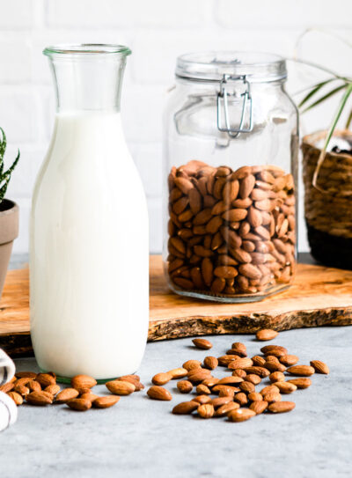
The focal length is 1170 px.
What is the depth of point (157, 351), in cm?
95.1
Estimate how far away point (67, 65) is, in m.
0.840
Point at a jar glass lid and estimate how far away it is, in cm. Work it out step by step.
Location: (231, 66)
Opposite edges: (176, 65), (285, 67)
Apparent size = sqrt((285 - 176)^2 + (67 - 65)^2) = 109 px
True size: about 9.4 cm
Depth = focal length * true size / apparent size = 1170 * 9.4 / 109 = 100.9 cm
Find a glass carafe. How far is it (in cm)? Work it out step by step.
Location: (88, 227)
Opposite edges: (88, 45), (91, 375)
Apparent size = sqrt((91 - 88)^2 + (375 - 45)^2) = 330 px
True size: about 24.1 cm
Depth = focal length * true size / apparent size = 1170 * 24.1 / 330 = 85.4 cm
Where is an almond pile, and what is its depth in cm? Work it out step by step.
Location: (238, 382)
Opposite edges: (147, 393), (328, 370)
Apparent size = sqrt((328 - 147)^2 + (393 - 370)^2) = 182 px
True size: about 13.7 cm
Depth = focal length * true size / apparent size = 1170 * 13.7 / 182 = 88.1 cm
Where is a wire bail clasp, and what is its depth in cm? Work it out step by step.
Location: (245, 101)
Opposite edges: (233, 77), (234, 137)
Apparent size = sqrt((234 - 233)^2 + (137 - 77)^2) = 60 px
True size: about 5.2 cm
Depth = focal length * true size / apparent size = 1170 * 5.2 / 60 = 101.4 cm
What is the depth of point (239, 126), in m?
1.004
